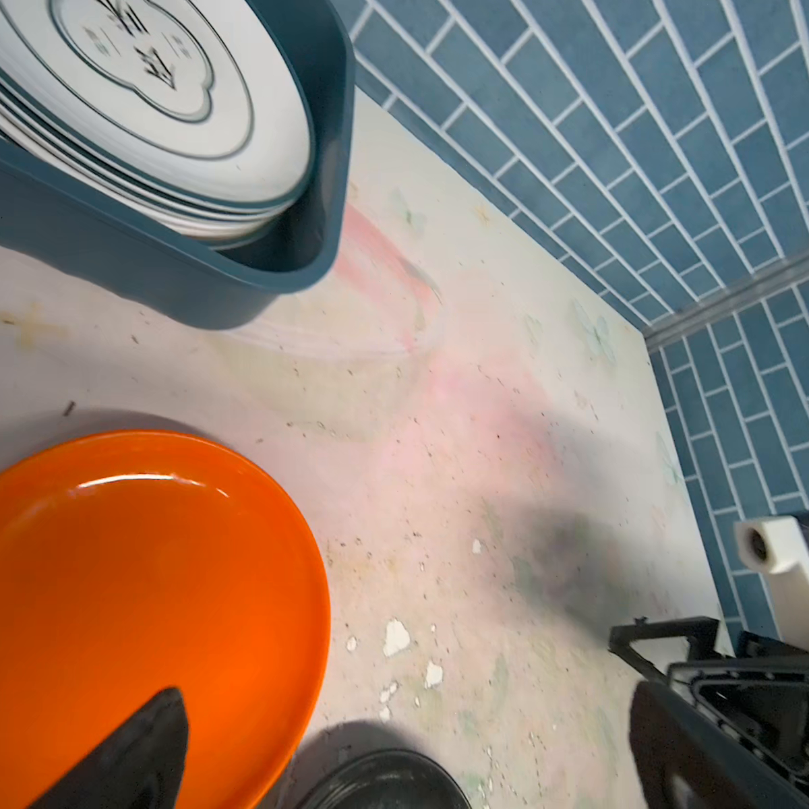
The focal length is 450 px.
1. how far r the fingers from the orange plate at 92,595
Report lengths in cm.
14.4
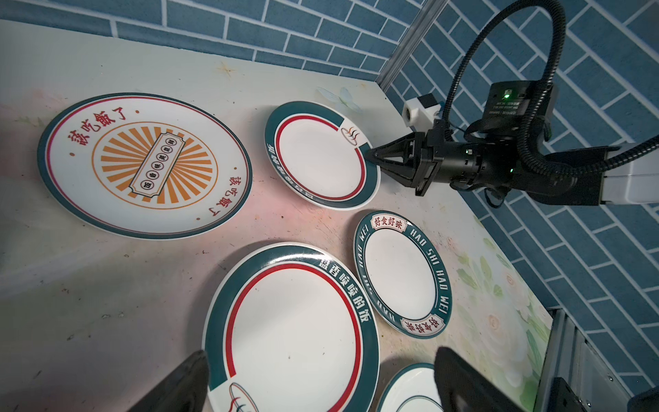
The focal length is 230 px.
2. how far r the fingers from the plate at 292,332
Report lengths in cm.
16.1
